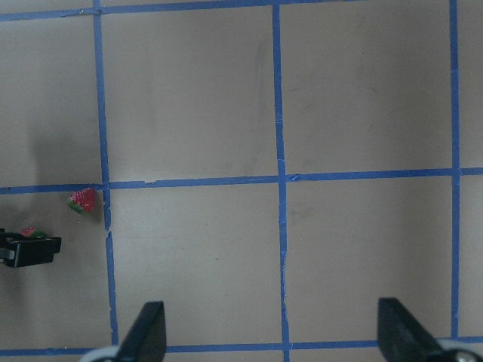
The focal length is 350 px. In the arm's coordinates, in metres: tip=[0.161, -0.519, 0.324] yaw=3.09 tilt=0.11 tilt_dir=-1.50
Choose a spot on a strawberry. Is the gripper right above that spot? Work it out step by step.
Strawberry: pixel (81, 200)
Going straight down, the gripper lands at: (257, 224)
Gap right in the picture ≈ -0.230 m
Gap up in the picture ≈ 0.040 m
Picture right, in the arm's axes = (cos(yaw), sin(yaw)) = (cos(3.09), sin(3.09)) = (-0.999, 0.052)
Picture up, in the arm's axes = (-sin(yaw), cos(yaw)) = (-0.052, -0.999)
Move = gap right * picture right + gap up * picture up = -0.230 * (-0.999, 0.052) + 0.040 * (-0.052, -0.999) = (0.228, -0.052) m
Goal = tip + move = (0.161, -0.519) + (0.228, -0.052) = (0.389, -0.571) m
Length of the move = sqrt(0.228^2 + (-0.052)^2) = 0.234 m
Lined up (within 0.02 m)? 0.234 >= 0.02, so no
